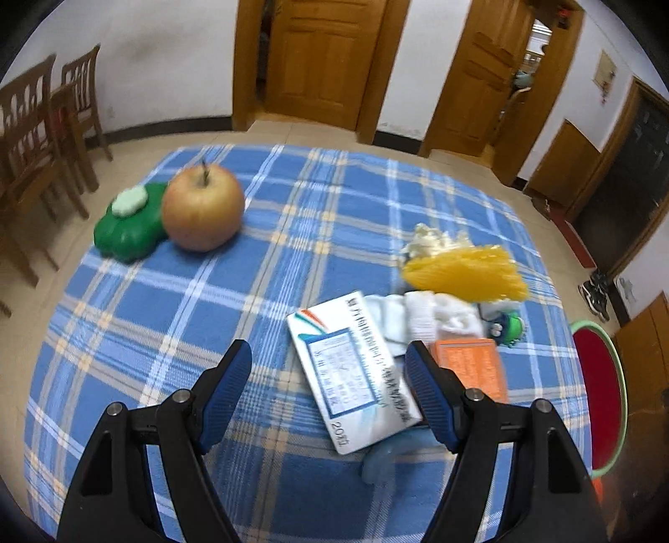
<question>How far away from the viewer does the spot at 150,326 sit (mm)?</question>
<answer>147</answer>
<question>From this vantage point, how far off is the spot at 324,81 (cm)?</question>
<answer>148.0</answer>
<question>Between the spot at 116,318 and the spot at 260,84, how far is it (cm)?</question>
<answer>232.6</answer>
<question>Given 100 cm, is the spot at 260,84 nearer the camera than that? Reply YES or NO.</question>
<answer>NO</answer>
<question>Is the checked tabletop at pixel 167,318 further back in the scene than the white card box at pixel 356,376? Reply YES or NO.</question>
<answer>YES</answer>
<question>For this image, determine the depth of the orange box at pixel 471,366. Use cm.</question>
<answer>12.2</answer>
